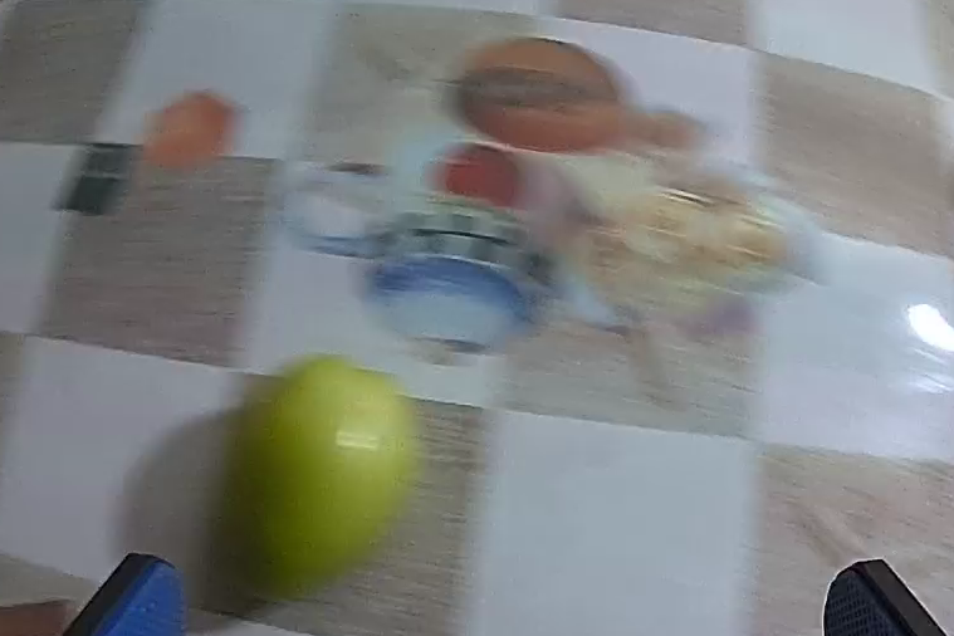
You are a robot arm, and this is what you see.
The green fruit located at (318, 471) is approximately 0.040 m in width.
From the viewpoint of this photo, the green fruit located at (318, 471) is 0.149 m away.
